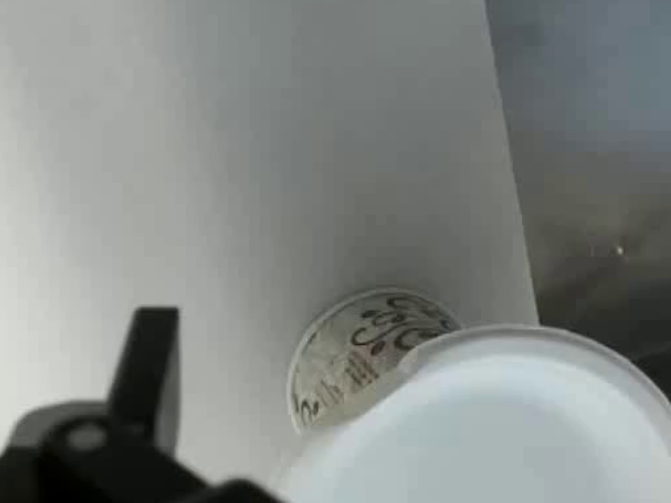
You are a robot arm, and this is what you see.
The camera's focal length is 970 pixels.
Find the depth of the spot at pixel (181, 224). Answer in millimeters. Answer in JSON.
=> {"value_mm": 386}
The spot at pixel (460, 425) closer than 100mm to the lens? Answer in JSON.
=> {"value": false}
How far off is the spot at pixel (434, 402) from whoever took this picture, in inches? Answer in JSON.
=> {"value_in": 11.4}
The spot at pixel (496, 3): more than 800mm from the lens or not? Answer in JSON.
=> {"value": false}
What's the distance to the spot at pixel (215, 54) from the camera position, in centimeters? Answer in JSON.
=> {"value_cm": 37.2}
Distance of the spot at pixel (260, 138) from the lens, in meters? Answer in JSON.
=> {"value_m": 0.386}
